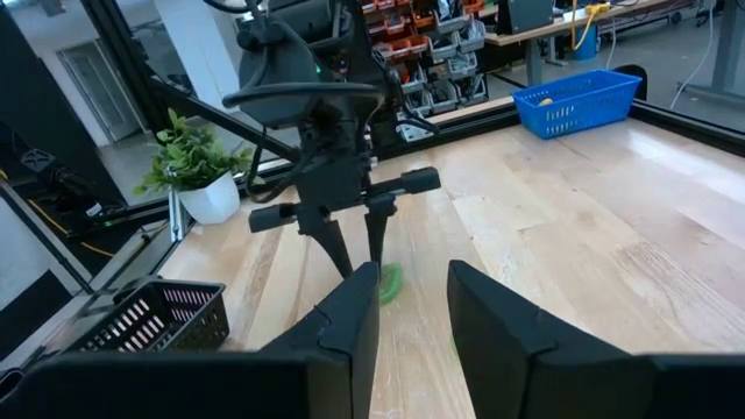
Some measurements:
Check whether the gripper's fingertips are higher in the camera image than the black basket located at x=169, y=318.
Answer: Yes.
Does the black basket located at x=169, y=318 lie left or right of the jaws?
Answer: From what I can see, left.
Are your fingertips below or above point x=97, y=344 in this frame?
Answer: The fingertips appear above point x=97, y=344 in the frame.
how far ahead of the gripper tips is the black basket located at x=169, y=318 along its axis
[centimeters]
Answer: 23.4 centimeters or so.
